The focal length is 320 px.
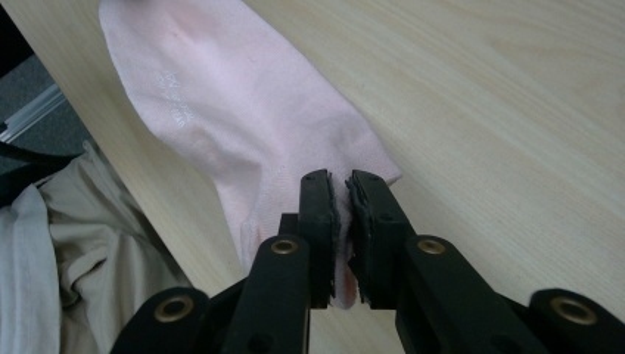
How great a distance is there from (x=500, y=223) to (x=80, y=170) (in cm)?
34.0

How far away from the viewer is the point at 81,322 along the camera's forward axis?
24.2cm

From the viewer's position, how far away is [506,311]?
53 mm

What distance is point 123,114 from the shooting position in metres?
0.243

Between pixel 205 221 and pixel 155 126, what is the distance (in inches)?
3.81

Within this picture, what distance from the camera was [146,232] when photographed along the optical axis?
271 mm

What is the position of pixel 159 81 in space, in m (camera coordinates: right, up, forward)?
(-0.062, 0.039, 0.131)

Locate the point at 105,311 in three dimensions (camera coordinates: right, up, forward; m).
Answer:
(-0.149, -0.098, 0.229)

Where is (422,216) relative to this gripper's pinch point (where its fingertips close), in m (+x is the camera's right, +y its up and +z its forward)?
(0.053, -0.015, 0.066)

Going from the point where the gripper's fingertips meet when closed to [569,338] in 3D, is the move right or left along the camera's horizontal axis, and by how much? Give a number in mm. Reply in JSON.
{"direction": "right", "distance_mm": 32}

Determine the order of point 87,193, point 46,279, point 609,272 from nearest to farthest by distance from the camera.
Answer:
point 609,272 < point 46,279 < point 87,193

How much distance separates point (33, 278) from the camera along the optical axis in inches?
9.53

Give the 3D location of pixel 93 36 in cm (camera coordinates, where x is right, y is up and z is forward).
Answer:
(-19.3, 12.4, 28.0)

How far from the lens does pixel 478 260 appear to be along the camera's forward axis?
0.166 metres

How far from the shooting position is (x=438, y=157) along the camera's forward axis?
7.40 inches

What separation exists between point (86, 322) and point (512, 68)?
1.144 ft

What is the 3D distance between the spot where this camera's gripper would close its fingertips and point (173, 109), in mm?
69

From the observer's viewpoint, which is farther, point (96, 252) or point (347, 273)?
point (96, 252)

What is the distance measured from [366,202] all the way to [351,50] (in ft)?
0.563

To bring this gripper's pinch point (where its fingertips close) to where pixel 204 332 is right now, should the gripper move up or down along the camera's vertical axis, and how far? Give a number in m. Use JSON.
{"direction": "down", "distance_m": 0.020}

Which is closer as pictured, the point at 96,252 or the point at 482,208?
the point at 482,208

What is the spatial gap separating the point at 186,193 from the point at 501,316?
0.195 meters

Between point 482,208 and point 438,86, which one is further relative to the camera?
point 438,86

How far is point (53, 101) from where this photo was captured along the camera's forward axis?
1048 mm

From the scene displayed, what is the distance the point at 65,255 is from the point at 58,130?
0.975 meters

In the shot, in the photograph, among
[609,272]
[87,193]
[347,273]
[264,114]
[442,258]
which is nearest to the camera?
[442,258]

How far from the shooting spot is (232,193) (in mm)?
124
